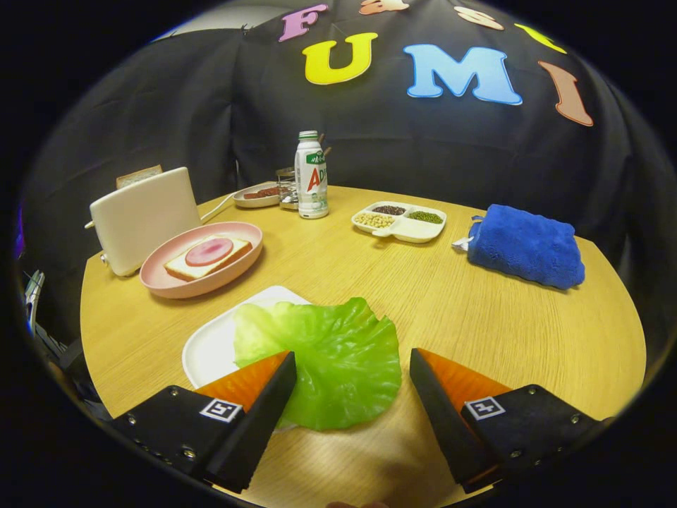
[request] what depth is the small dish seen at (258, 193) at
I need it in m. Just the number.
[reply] 0.599
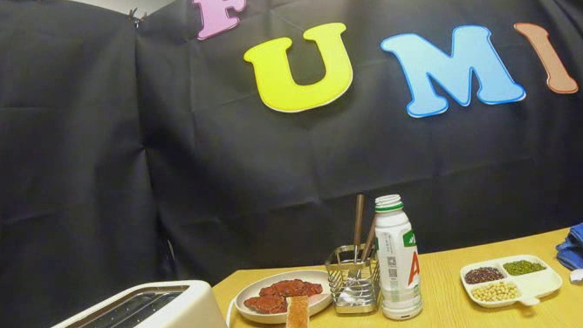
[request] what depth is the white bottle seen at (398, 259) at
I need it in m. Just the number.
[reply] 0.336
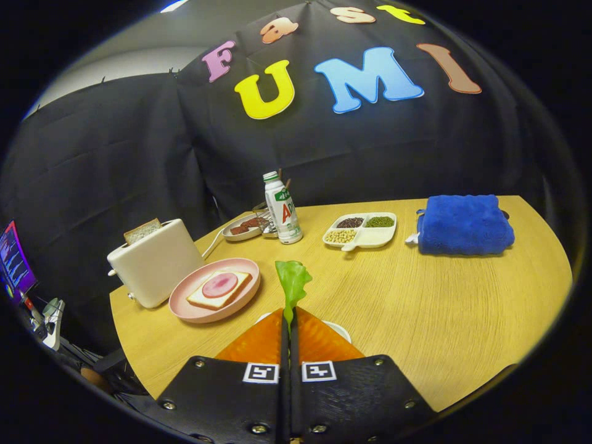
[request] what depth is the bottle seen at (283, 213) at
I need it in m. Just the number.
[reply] 0.483
